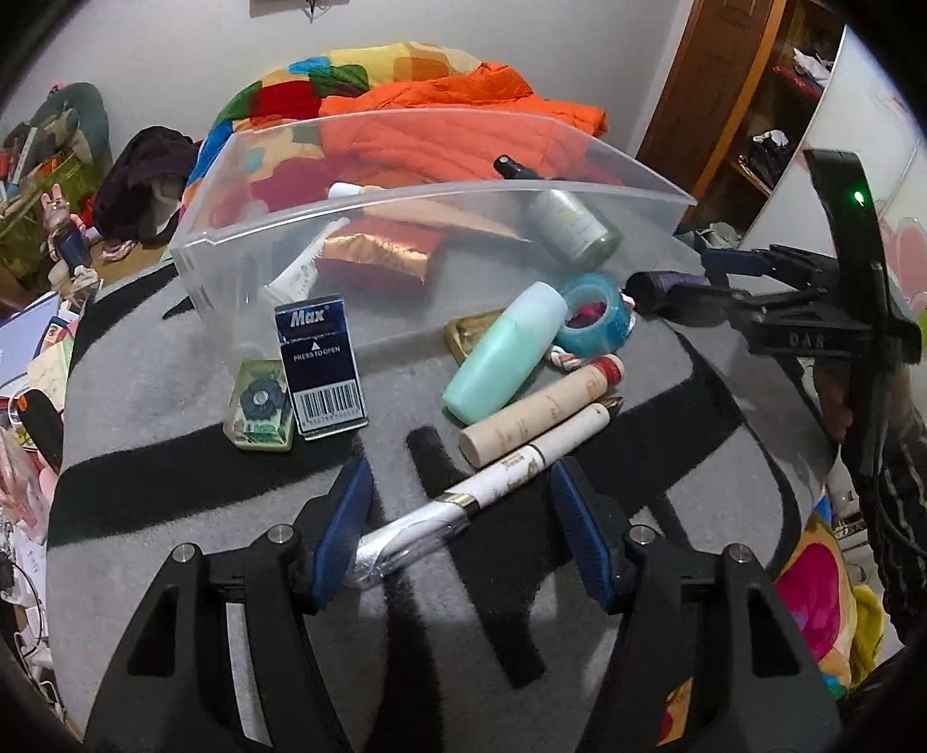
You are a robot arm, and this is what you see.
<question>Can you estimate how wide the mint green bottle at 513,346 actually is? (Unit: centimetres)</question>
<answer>2.5 centimetres</answer>
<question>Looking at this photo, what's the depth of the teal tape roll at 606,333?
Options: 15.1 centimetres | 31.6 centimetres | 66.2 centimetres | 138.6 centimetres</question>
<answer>15.1 centimetres</answer>
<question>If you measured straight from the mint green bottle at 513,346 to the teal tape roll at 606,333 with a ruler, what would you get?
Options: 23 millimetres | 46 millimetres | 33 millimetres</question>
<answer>46 millimetres</answer>
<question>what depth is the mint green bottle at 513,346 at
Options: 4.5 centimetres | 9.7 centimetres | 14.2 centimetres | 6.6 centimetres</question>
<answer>14.2 centimetres</answer>
